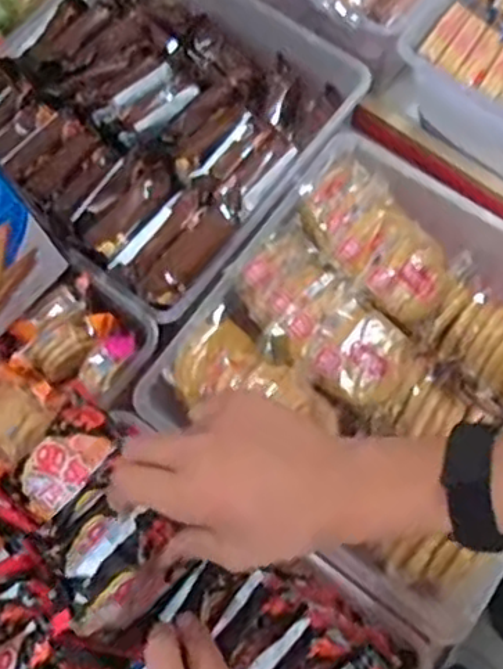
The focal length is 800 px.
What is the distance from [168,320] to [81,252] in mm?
92

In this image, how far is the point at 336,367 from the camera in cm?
61.8

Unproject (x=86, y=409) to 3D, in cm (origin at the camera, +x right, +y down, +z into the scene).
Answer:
(-11.1, 4.9, 55.8)

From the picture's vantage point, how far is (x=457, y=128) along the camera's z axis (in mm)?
698

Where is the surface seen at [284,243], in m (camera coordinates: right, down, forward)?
(0.027, -0.074, 0.637)

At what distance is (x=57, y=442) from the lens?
560mm

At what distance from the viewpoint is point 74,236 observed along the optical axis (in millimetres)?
650

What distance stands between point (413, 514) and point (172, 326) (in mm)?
285

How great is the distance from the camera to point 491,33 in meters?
0.657

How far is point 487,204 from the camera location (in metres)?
0.732

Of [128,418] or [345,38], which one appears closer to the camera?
[128,418]

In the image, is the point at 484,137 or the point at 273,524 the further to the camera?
the point at 484,137

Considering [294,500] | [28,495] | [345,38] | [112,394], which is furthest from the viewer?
[345,38]

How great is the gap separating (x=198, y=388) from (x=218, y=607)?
0.171m

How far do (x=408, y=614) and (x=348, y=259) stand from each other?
0.850 ft

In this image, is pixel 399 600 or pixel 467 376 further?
pixel 467 376

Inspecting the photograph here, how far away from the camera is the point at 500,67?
645 millimetres

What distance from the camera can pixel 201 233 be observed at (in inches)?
24.69

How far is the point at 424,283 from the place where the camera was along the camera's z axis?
64.0 cm

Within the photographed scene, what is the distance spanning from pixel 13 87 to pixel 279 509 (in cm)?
44.5

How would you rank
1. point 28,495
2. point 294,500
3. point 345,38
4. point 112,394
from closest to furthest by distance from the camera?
point 294,500 < point 28,495 < point 112,394 < point 345,38

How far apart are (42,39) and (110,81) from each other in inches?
3.08

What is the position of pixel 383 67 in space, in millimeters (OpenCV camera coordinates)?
(121, -246, 710)
